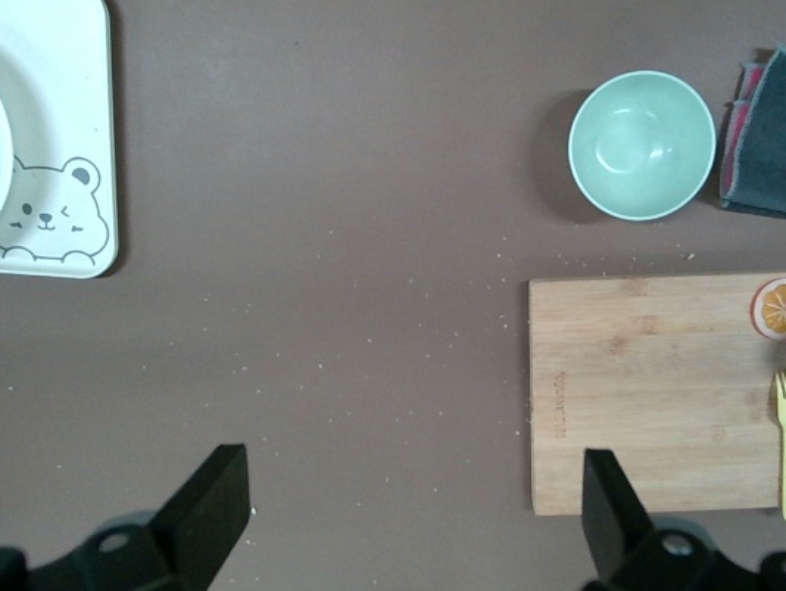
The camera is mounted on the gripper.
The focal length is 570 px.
Hey, the place where the green bowl located at 642,137 is: how would the cutting board located at 652,369 have to move to get there, in the camera's left/right, up/down and forward/back?
a: right 2.1 cm, up 20.9 cm and back 3.5 cm
b: left 2.1 cm, down 20.9 cm and back 3.5 cm
c: left 2.1 cm, up 20.9 cm and back 3.5 cm
d: right 2.1 cm, down 20.9 cm and back 3.5 cm
c: left 2.1 cm, up 20.9 cm and back 3.5 cm
if the fingers only open to 5 cm, is the green bowl located at 642,137 narrow enough for them?
a: No
b: Yes
a: No
